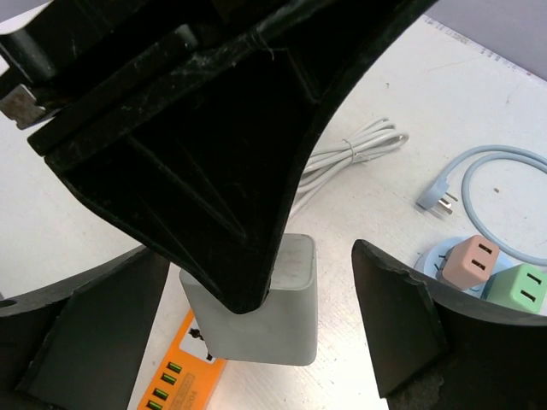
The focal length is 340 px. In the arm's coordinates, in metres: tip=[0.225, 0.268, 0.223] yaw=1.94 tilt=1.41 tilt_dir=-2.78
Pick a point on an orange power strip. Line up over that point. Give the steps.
Orange power strip: pixel (186, 376)
Where the gripper would land: (259, 247)
Offset right in the image ≈ -0.063 m
Offset up in the image ≈ -0.043 m
Image right, in the arm's axes = (cos(yaw), sin(yaw)) = (cos(1.94), sin(1.94)) = (-0.361, 0.933)
Image up, in the arm's axes = (-sin(yaw), cos(yaw)) = (-0.933, -0.361)
Move = offset right × image right + offset up × image up = -0.063 × (-0.361, 0.933) + (-0.043) × (-0.933, -0.361) = (0.063, -0.043) m
Goal = tip + move = (0.225, 0.268) + (0.063, -0.043) = (0.288, 0.225) m
Distance to move = √(0.063² + (-0.043)²) = 0.076 m
Lined up before the move (within 0.02 m)? 0.076 ≥ 0.02, so no
